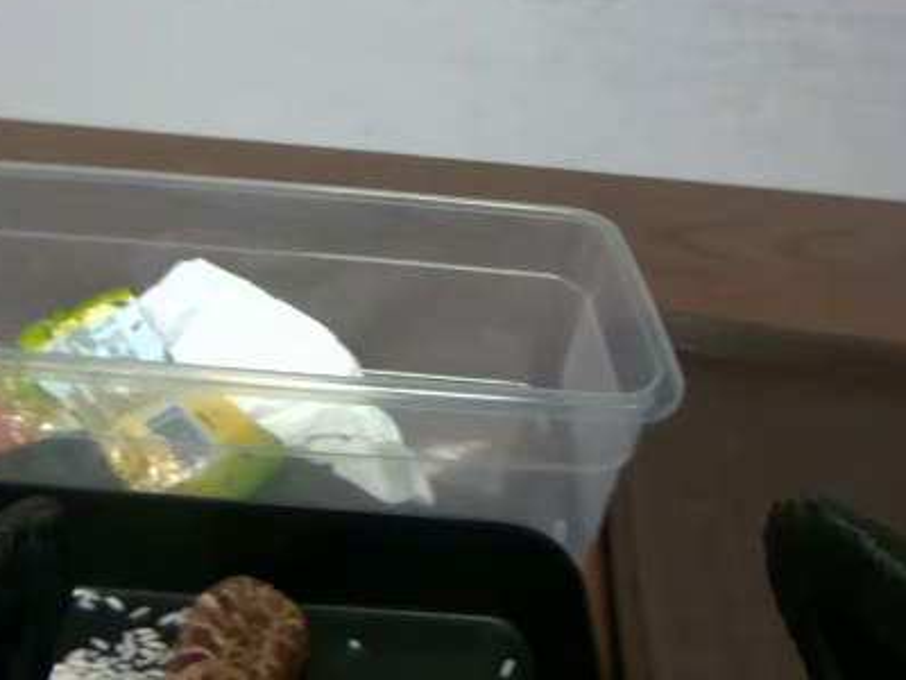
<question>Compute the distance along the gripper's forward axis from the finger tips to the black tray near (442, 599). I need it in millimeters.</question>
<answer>114 millimeters.</answer>
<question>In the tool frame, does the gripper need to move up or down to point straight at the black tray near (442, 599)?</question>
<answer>Down.</answer>
